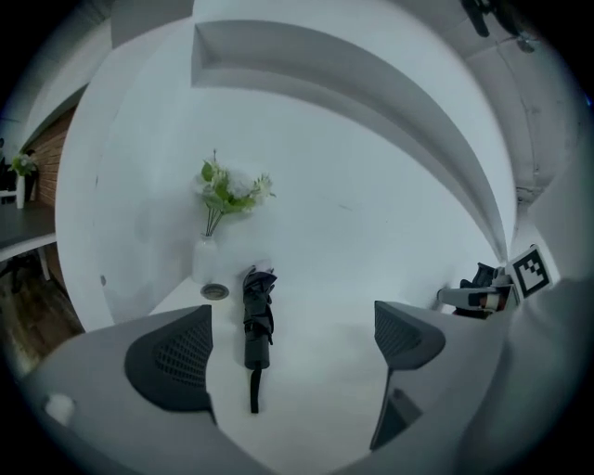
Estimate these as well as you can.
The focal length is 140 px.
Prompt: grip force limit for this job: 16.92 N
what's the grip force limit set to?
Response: 16.92 N

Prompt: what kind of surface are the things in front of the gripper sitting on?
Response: they're on a plain white surface with a white wall behind it.

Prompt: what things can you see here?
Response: a folded black umbrella, white vases with flowers and greenery, a small round object, a square black and white marker and the gripper's jaws.

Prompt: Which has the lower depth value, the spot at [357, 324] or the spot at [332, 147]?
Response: spot at [357, 324]

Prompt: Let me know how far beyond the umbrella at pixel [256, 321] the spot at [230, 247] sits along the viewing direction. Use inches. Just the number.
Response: 6.9

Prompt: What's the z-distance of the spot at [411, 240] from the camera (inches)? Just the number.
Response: 18.8

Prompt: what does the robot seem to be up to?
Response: probably reaching to pick something up

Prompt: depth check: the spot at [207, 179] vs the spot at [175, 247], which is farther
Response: spot at [175, 247]

